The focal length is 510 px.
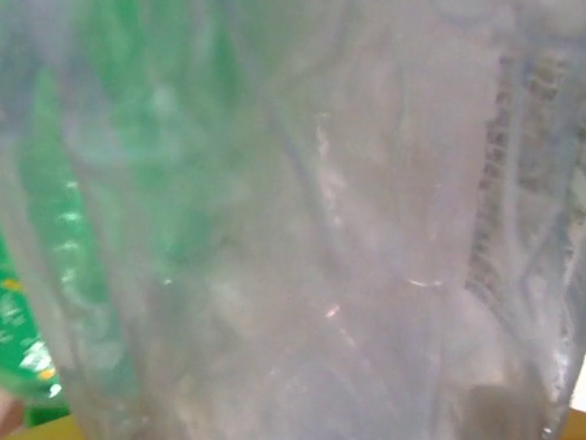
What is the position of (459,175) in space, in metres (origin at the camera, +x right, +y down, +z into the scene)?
(0.041, -0.011, 0.126)

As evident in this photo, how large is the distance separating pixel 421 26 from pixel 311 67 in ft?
0.09

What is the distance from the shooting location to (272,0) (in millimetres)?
131

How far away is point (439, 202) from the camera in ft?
0.42

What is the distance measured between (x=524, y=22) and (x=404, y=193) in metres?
0.05

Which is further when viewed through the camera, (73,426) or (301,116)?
(301,116)

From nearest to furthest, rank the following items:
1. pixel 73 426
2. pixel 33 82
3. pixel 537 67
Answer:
pixel 73 426 → pixel 537 67 → pixel 33 82

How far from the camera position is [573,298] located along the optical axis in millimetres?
125

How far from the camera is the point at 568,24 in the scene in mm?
107

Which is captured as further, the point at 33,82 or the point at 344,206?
the point at 33,82

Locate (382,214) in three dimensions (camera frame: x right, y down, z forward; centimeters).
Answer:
(2.3, -0.1, 13.1)

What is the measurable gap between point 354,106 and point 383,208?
27 mm

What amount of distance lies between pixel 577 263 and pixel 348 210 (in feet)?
0.19

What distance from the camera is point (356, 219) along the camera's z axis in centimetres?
13.2

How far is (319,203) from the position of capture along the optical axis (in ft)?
0.44

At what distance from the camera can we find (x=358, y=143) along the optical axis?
131 mm

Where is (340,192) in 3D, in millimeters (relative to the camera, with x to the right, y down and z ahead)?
(12, -7, 133)

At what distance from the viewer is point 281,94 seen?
13.6 cm

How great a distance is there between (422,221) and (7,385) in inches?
4.36

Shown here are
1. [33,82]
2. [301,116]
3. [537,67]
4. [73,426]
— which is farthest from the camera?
[33,82]

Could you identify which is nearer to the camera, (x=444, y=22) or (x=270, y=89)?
(x=444, y=22)

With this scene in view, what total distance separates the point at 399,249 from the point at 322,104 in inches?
1.66

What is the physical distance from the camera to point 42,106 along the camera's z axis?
164 millimetres
